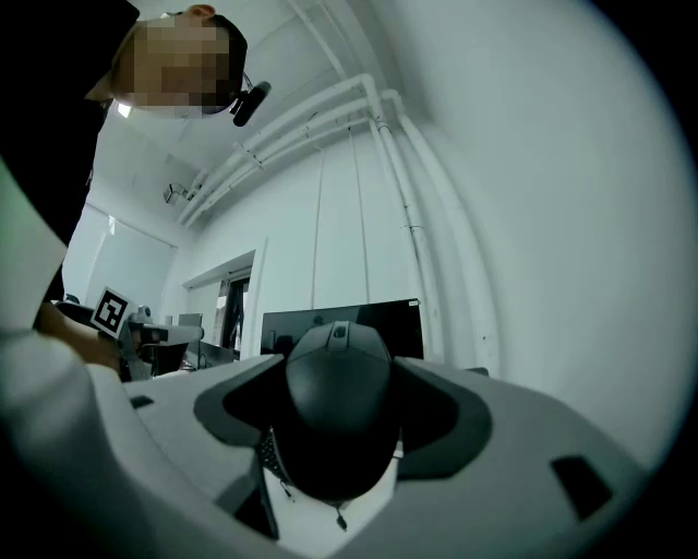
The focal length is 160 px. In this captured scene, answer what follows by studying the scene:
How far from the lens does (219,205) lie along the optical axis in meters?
2.203

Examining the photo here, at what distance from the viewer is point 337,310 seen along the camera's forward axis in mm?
515

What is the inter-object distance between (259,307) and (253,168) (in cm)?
152.4

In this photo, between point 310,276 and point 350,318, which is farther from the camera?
point 310,276

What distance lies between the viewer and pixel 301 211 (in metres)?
1.141

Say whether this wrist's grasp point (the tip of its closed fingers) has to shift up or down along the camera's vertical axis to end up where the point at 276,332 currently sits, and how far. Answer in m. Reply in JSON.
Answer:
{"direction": "down", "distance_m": 0.160}

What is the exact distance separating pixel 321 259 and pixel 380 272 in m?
0.352

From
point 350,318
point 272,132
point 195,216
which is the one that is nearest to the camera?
point 350,318

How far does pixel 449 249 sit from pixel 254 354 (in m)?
1.213

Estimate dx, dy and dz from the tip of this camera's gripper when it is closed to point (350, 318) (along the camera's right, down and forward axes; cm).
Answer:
(2.5, 6.5, 37.9)

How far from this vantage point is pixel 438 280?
61.3 centimetres

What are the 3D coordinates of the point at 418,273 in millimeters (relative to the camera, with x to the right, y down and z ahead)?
(276, -20, 585)

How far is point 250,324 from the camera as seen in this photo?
975 mm

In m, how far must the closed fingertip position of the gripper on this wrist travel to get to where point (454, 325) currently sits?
0.615

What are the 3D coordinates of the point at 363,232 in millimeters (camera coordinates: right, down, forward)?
(102, -251, 857)

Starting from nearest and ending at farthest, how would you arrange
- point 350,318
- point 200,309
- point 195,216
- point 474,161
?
point 350,318 → point 474,161 → point 200,309 → point 195,216

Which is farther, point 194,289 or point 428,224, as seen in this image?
point 194,289

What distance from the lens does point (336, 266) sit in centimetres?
86.1

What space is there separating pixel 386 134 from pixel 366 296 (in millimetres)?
1174

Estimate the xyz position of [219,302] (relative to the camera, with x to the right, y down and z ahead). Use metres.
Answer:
(-1.403, 0.270, 1.583)

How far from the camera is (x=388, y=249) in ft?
2.513

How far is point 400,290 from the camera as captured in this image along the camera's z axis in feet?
2.242

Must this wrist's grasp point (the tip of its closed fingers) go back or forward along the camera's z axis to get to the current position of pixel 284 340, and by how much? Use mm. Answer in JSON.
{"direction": "forward", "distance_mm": 475}

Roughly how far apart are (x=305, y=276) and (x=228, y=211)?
6.265 ft

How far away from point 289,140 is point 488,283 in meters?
1.842

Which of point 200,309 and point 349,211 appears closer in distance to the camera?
point 349,211

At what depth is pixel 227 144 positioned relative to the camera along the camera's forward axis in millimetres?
1479
